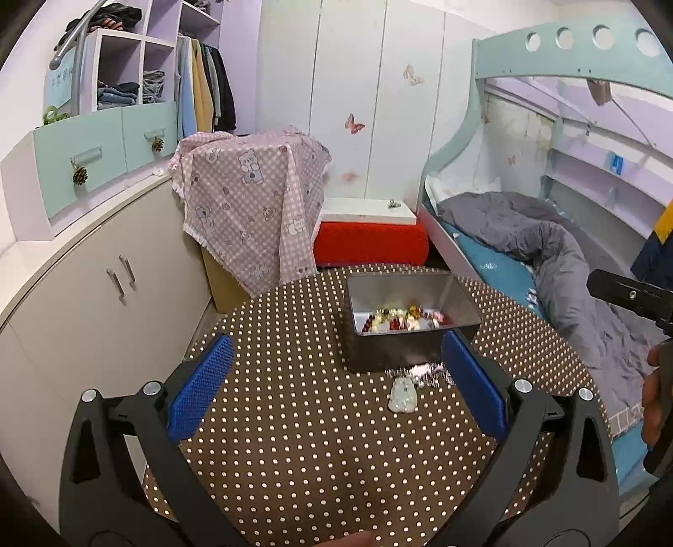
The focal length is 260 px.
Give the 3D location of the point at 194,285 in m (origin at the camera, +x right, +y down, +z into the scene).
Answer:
(-0.652, 0.112, 1.048)

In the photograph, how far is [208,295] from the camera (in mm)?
1200

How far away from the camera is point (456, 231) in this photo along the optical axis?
127.2cm

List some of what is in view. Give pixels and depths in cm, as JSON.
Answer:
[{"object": "pale pendant", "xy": [403, 396], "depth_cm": 23.1}, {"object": "dotted tablecloth", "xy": [319, 454], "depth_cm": 18.2}]

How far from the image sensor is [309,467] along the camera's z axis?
0.170m

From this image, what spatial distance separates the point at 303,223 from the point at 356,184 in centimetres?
85.5

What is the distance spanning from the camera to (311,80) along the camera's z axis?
50.91 inches

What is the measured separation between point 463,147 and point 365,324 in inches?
65.74

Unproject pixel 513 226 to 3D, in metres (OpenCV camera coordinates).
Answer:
(0.887, -0.175, 1.089)

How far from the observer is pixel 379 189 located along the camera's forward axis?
66.64 inches

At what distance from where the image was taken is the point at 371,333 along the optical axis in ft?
0.755

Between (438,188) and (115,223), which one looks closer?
(115,223)

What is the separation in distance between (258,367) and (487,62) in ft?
6.041

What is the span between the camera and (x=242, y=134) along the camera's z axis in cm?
135.8

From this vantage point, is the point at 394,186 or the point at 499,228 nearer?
the point at 499,228

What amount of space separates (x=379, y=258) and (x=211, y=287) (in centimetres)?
96.4

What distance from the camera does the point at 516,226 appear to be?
107.5cm

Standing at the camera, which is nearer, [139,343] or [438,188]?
[139,343]
